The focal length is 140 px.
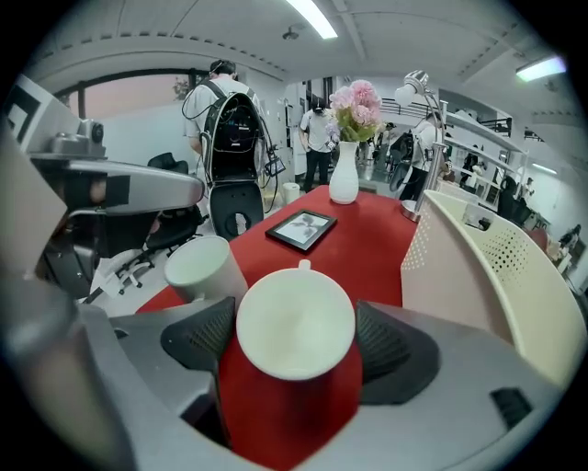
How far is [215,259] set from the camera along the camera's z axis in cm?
13.2

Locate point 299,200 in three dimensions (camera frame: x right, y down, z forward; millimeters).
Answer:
(16, -123, 500)

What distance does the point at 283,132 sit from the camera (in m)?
2.434

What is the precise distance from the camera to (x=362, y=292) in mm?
191

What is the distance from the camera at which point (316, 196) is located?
0.525m

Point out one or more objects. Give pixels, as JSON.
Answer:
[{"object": "cream perforated basket", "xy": [478, 266]}]

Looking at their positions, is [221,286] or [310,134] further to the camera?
[310,134]

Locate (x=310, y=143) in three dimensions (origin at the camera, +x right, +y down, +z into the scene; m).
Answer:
(0.236, -1.365, 1.896)

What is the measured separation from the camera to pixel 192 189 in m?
0.092

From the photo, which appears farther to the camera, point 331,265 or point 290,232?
point 290,232

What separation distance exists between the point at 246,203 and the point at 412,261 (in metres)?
0.815

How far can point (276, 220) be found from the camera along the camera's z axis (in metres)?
0.381

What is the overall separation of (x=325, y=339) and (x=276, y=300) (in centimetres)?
3.8

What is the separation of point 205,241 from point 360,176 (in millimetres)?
3727

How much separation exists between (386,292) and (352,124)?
1.243 feet

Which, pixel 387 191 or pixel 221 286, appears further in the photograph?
pixel 387 191

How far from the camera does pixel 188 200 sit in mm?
93

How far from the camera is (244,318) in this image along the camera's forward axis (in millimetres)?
71
